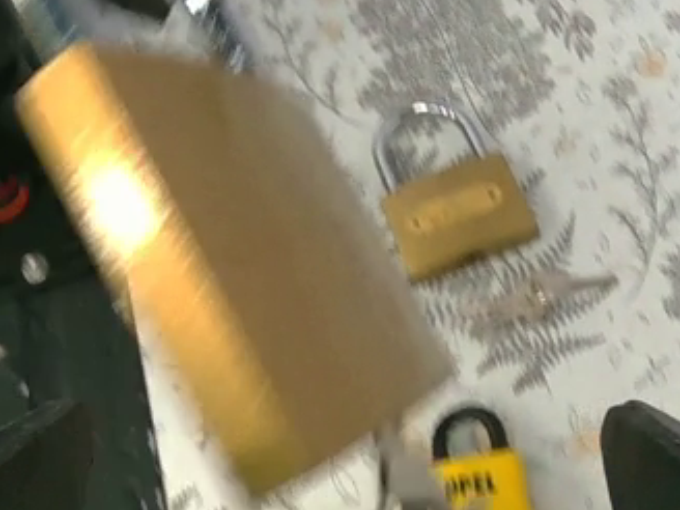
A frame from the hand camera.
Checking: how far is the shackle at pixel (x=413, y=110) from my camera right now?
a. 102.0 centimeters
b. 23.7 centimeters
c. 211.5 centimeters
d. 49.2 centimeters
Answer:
d
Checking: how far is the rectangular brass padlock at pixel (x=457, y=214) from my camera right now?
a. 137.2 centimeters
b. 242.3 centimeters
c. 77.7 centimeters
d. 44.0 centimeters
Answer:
d
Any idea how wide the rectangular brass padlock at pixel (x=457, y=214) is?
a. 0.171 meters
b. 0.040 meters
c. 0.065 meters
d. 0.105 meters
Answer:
c
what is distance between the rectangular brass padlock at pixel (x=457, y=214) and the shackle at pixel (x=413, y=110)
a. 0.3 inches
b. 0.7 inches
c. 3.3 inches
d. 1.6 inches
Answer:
c
